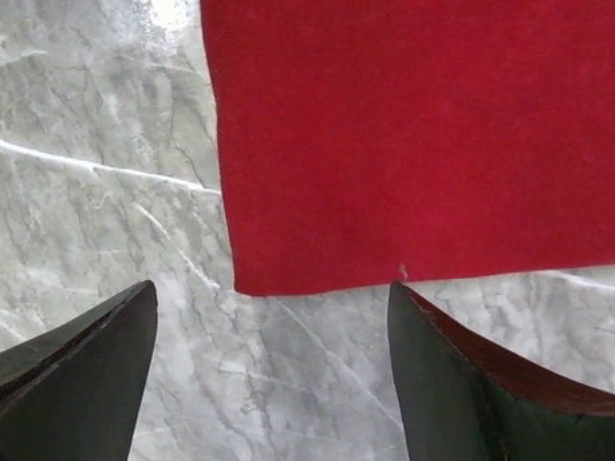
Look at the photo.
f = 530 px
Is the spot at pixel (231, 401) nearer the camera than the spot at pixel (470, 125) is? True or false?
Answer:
False.
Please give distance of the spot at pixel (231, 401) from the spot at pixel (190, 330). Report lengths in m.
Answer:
Somewhere around 0.037m.
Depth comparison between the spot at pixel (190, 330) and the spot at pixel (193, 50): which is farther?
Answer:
It's the spot at pixel (190, 330).
